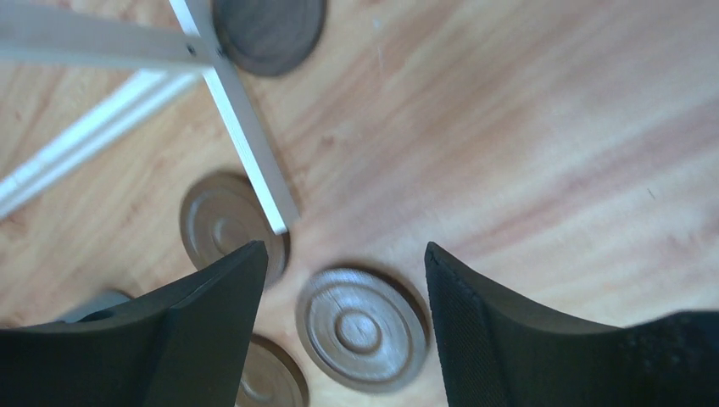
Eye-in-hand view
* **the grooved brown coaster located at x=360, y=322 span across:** 10.8 centimeters.
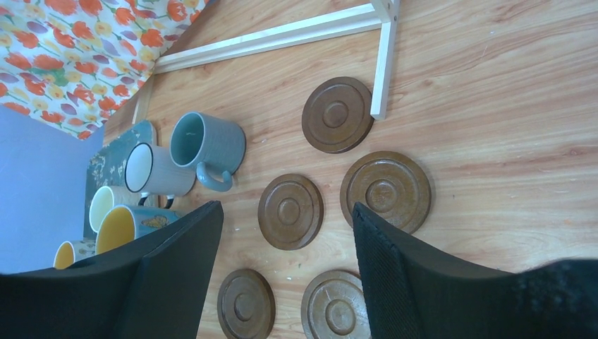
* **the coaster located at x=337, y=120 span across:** 10.8 centimeters.
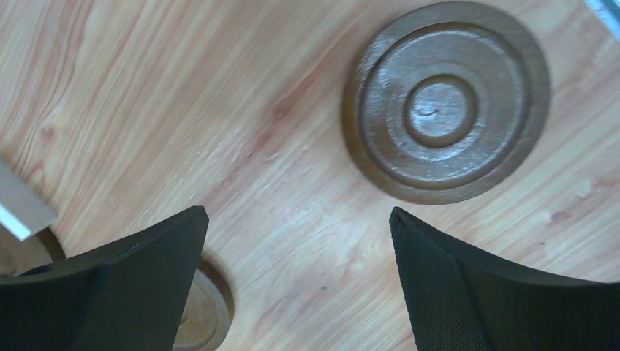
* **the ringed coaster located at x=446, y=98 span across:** 10.8 centimeters.
